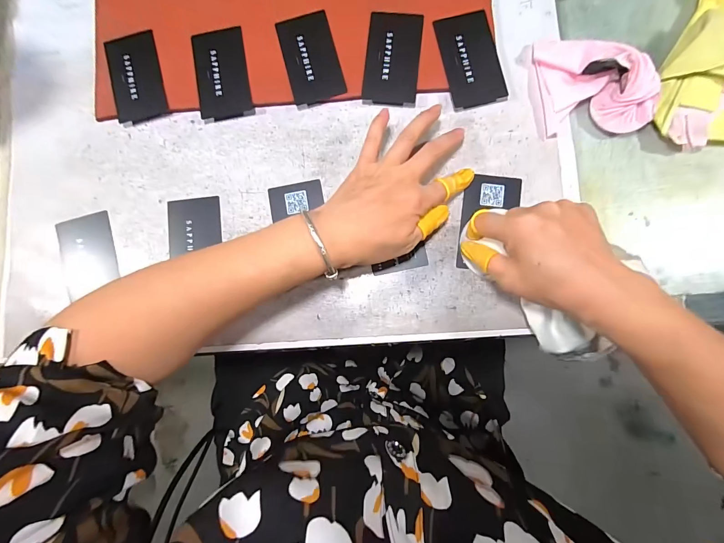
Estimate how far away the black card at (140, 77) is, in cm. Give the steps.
Edges: (127, 35), (144, 121)
Physical size ≈ 8.4 cm
Size in pixels = √((144 − 127)² + (121 − 35)²) = 88 px
Focal length ≈ 340 px
Distance = focal length × physical size ÷ size in pixels = 340 × 8.4 ÷ 88 = 32.5 cm
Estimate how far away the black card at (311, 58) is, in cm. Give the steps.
Edges: (298, 16), (322, 102)
Physical size ≈ 8.5 cm
Size in pixels = √((322 − 298)² + (102 − 16)²) = 89 px
Distance = focal length × physical size ÷ size in pixels = 340 × 8.5 ÷ 89 = 32.5 cm
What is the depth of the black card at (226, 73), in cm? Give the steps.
Edges: (214, 30), (228, 118)
Physical size ≈ 8.6 cm
Size in pixels = √((228 − 214)² + (118 − 30)²) = 89 px
Distance = focal length × physical size ÷ size in pixels = 340 × 8.6 ÷ 89 = 32.9 cm
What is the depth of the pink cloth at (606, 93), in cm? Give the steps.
Edges: (528, 89), (660, 89)
Physical size ≈ 11.6 cm
Size in pixels = 660 − 528 = 132 px
Distance = focal length × physical size ÷ size in pixels = 340 × 11.6 ÷ 132 = 29.9 cm
